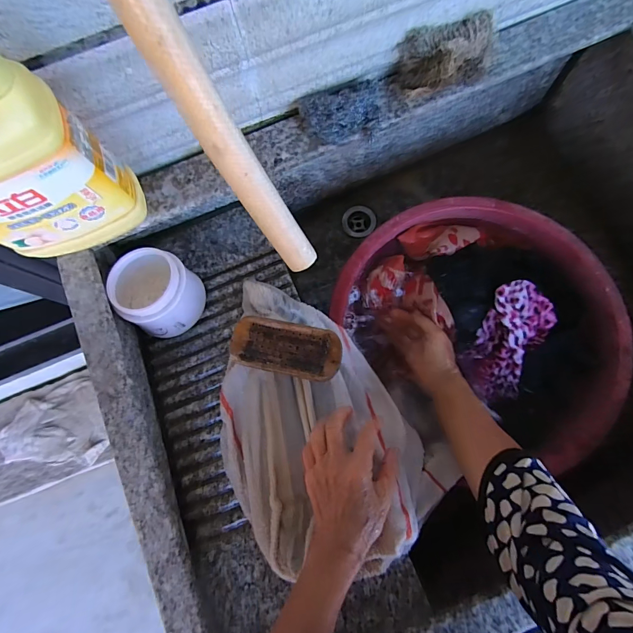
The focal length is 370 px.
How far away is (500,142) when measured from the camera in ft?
2.142

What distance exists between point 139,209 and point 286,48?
226mm

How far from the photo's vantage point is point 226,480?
16.77 inches

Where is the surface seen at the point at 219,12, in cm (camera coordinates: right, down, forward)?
(-8.3, -25.9, 31.6)

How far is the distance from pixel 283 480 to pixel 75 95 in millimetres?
428

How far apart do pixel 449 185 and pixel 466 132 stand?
0.089 m

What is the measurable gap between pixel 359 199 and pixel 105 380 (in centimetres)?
48.5

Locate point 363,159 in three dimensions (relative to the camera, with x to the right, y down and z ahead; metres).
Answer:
(0.074, -0.247, 0.578)

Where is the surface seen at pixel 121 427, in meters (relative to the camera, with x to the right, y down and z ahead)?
(-0.206, 0.118, 0.388)

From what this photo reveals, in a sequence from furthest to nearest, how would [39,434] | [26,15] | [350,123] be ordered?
1. [39,434]
2. [350,123]
3. [26,15]

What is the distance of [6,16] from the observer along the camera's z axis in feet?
0.889

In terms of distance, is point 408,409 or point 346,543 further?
point 408,409

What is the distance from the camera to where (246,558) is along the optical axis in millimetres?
394

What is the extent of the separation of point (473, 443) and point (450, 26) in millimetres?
465

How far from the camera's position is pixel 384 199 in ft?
2.116

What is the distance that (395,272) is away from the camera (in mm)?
510

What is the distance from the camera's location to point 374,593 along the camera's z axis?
37.0cm

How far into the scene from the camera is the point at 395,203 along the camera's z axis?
0.640 m

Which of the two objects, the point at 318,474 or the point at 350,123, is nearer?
the point at 318,474

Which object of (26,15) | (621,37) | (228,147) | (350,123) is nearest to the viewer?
(228,147)

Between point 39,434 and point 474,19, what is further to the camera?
point 39,434

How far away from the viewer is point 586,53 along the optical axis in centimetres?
52.3

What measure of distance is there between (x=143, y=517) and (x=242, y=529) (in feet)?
0.344
